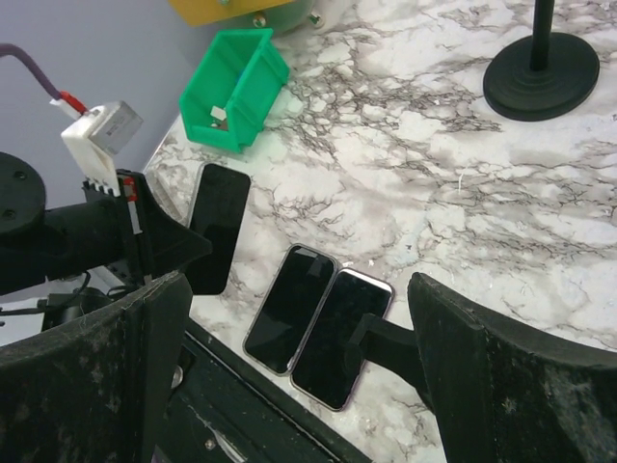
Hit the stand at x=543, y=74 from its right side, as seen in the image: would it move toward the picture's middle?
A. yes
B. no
A
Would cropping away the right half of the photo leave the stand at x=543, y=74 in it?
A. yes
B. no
B
